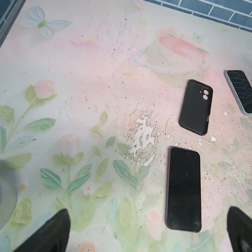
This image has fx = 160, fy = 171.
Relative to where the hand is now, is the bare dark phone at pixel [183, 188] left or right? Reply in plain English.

Right for the bare dark phone at pixel [183, 188].

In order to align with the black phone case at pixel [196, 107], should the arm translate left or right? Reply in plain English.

My answer: right.

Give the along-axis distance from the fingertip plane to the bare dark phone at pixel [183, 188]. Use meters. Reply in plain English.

Around 0.171 m forward.

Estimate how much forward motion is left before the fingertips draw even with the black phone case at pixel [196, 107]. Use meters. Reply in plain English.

0.333 m.

